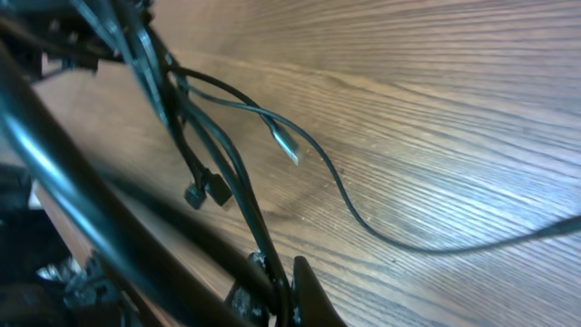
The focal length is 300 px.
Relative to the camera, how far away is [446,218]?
0.237 meters

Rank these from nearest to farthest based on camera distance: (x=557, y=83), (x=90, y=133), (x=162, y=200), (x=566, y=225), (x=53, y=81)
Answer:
(x=566, y=225) < (x=557, y=83) < (x=162, y=200) < (x=90, y=133) < (x=53, y=81)

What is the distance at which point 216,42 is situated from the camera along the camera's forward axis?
0.473 meters

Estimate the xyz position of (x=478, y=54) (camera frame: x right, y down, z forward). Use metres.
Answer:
(0.167, -0.094, 0.256)

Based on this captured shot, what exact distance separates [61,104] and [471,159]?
0.953 metres

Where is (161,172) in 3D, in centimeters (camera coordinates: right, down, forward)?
(-19.9, 1.6, 46.1)

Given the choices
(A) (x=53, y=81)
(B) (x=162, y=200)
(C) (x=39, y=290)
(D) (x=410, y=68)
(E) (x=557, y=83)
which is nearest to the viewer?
(E) (x=557, y=83)

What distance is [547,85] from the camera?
22.4 centimetres

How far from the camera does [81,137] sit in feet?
2.166

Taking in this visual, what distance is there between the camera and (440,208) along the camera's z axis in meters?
0.241

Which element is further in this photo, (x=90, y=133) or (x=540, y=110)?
(x=90, y=133)

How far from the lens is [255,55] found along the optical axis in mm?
411

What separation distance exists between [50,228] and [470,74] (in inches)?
31.54

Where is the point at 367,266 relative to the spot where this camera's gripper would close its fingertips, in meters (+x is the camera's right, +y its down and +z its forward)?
(0.070, 0.058, 0.165)

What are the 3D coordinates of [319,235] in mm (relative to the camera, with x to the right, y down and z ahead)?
(31, 73, 292)

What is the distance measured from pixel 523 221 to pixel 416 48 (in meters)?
0.178

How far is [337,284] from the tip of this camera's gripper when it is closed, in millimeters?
197

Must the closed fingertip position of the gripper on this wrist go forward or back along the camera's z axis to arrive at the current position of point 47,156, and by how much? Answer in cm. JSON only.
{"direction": "back", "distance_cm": 4.6}

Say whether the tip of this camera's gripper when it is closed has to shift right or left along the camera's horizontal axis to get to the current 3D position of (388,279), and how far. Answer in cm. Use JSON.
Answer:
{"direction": "right", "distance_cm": 8.6}

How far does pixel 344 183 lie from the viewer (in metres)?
0.292

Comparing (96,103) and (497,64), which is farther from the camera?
(96,103)

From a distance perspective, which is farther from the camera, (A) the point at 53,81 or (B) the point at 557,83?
(A) the point at 53,81

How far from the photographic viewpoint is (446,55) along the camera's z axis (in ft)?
0.887

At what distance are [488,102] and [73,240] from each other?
690mm

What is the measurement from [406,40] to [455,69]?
2.37 inches

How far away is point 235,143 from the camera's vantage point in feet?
1.268

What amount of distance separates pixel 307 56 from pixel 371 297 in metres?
0.273
